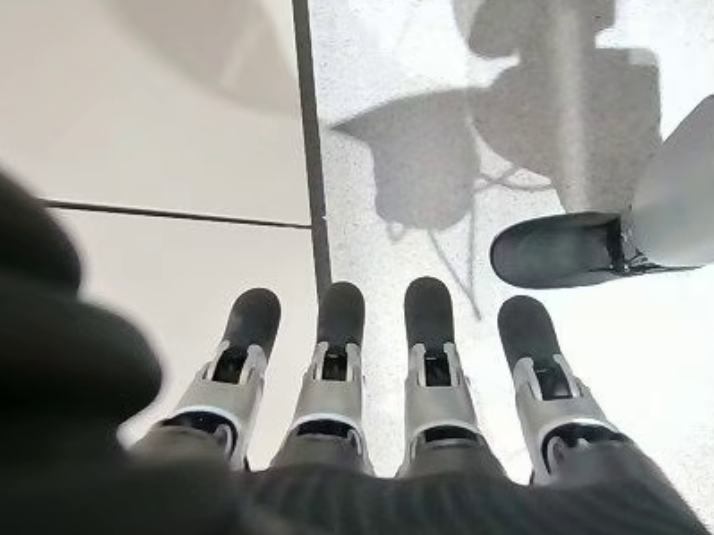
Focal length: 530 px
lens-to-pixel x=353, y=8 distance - 0.516 m
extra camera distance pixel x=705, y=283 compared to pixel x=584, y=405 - 0.337 m
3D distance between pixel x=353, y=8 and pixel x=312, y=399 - 0.489 m
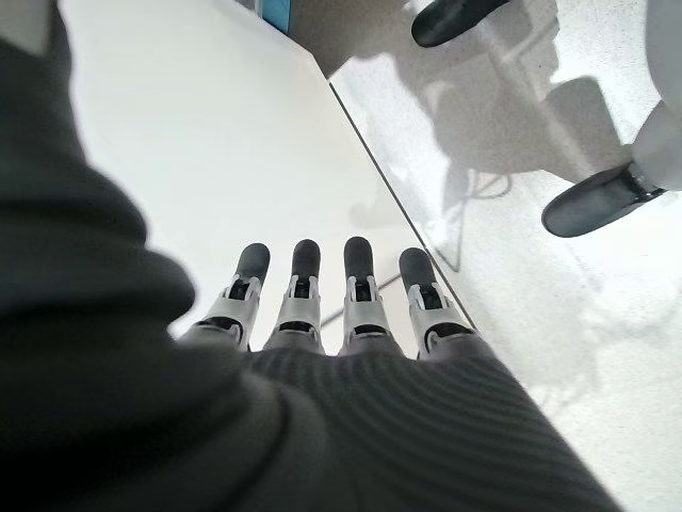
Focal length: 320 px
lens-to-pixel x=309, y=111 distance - 0.407 m
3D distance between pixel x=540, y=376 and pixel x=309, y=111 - 0.491 m
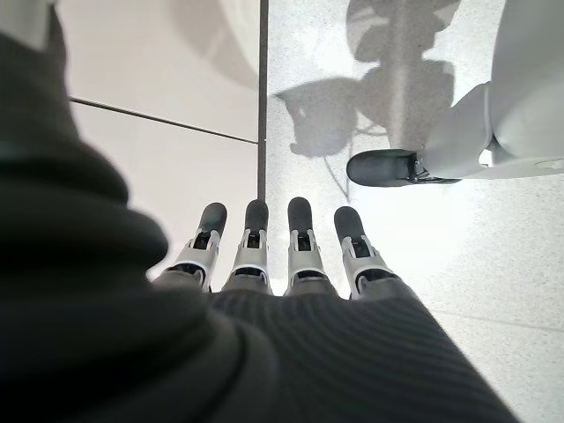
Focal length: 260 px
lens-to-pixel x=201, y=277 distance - 0.095 m
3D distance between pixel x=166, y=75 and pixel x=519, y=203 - 0.507 m
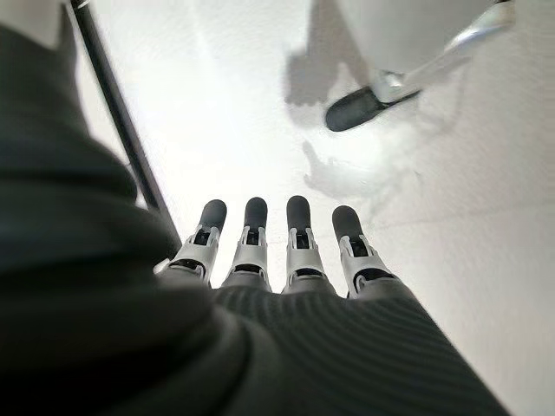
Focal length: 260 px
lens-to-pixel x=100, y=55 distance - 0.574 m
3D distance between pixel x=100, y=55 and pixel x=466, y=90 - 0.740 m
